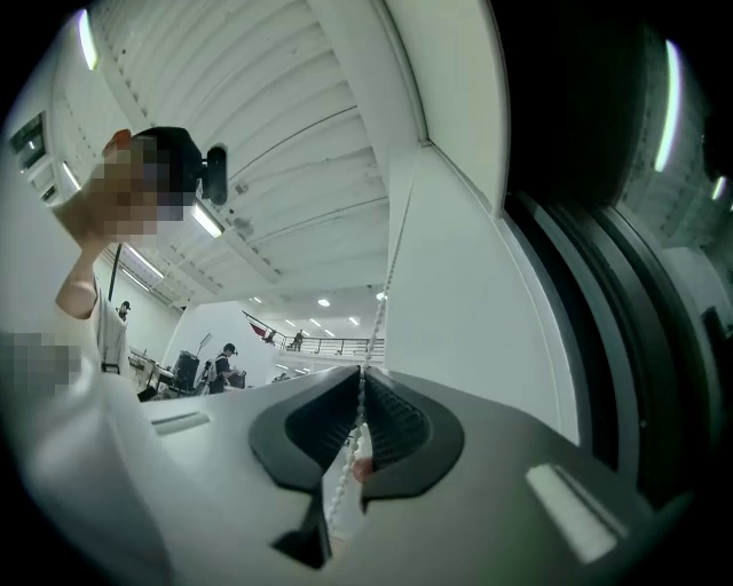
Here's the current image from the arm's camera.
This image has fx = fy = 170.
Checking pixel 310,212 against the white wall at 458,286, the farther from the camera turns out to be pixel 310,212.
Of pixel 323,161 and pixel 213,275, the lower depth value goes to pixel 323,161.
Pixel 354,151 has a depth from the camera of 101 centimeters.
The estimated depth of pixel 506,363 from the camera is 15 centimeters.
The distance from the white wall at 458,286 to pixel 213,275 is 373 centimeters.
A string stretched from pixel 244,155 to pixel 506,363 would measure 182 centimeters.
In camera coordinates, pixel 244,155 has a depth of 100 centimeters.
